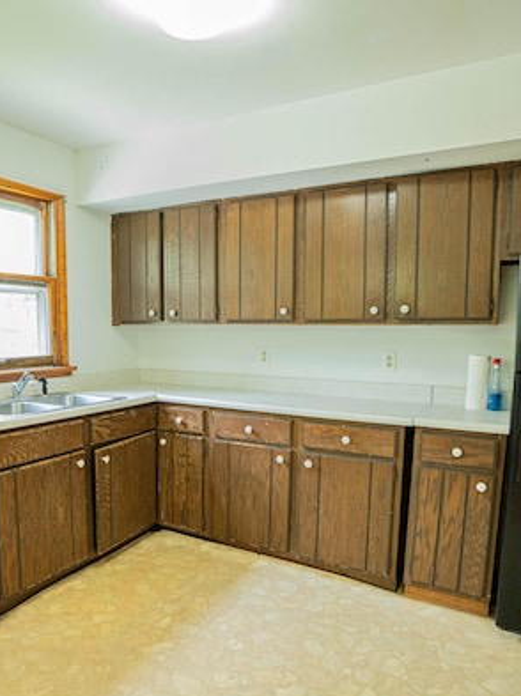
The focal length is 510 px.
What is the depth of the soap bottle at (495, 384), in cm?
269.3
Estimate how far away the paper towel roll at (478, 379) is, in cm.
269.1
